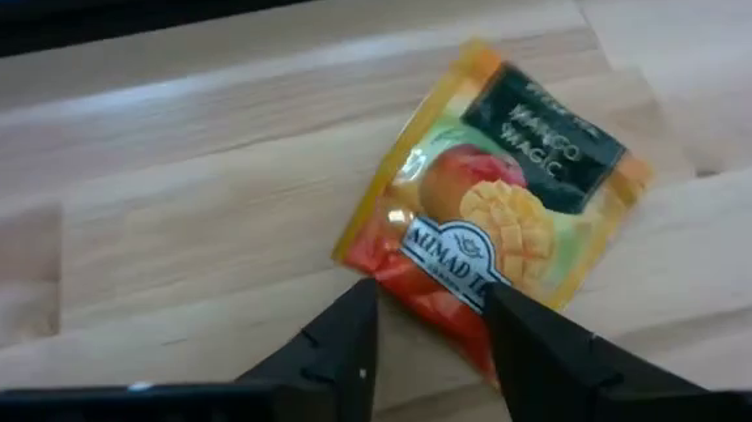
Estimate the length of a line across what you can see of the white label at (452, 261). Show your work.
Real span ≈ 1.8 cm
Endpoints: (438, 280), (479, 229)
Span in pixels = √((479 − 438)² + (280 − 229)²) = 65 px
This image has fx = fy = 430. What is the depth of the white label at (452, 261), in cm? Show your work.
Depth = focal length × real span ÷ span in pixels = 430 × 1.8 ÷ 65 = 11.9 cm
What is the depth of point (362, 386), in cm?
7.9
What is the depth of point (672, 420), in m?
0.045
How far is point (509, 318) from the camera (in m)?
0.088
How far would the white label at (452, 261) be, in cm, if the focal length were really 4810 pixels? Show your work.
Depth = focal length × real span ÷ span in pixels = 4810 × 1.8 ÷ 65 = 133.2 cm
